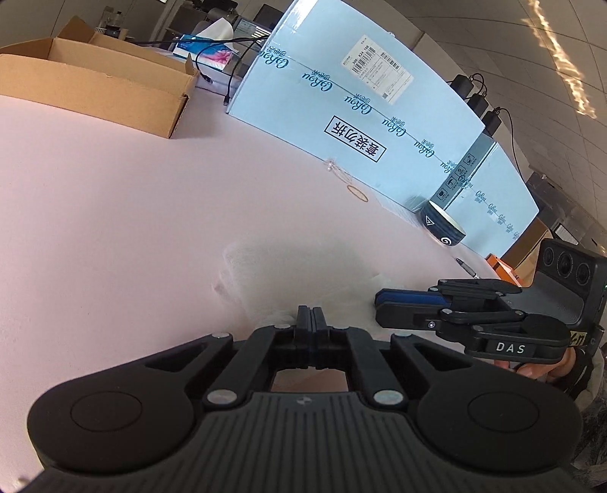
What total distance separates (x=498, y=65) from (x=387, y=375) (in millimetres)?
4422

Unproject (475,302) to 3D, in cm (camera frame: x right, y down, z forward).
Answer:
(14.6, 4.7, 20.8)

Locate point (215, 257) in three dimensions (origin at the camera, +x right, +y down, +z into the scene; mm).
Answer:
(-56, 6, 175)

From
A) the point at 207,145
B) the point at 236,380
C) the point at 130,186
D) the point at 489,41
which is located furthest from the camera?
the point at 489,41

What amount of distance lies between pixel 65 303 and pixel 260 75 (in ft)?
1.469

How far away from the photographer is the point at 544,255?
0.642 feet

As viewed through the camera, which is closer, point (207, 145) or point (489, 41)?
point (207, 145)

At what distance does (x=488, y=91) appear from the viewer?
3.600 m

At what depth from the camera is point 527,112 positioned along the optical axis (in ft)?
10.146

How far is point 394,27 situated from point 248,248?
4.684 metres

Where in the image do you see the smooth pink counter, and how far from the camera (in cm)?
(114,208), 15.0 cm

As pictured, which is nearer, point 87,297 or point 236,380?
point 236,380

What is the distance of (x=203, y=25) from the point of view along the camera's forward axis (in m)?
2.416

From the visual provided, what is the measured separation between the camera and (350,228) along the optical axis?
338mm

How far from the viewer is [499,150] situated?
560 millimetres

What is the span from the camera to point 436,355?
0.266 ft

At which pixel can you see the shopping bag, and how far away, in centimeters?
(288,272), 20.5 centimeters

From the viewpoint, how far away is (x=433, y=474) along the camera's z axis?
0.033m

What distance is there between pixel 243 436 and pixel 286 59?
0.498 m
